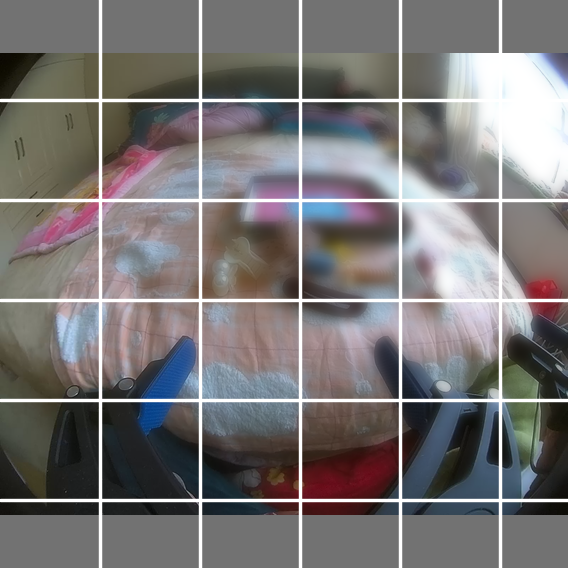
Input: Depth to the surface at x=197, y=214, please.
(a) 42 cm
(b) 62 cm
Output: a
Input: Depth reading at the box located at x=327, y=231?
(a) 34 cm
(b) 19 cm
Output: a
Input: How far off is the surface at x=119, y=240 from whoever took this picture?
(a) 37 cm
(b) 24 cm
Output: a
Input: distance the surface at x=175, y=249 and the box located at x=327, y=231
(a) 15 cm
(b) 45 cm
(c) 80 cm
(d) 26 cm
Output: d
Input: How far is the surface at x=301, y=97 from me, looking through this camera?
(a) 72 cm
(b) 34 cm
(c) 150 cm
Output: c
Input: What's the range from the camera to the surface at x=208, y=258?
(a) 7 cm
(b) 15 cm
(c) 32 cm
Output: c
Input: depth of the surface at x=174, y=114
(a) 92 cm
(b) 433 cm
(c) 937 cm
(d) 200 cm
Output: a
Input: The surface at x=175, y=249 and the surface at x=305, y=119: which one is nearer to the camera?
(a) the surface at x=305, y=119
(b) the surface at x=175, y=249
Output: b
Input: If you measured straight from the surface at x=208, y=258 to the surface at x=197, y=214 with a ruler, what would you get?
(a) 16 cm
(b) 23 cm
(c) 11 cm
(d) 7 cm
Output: a
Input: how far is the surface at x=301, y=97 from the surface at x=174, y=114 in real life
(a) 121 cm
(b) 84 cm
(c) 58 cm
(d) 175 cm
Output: a
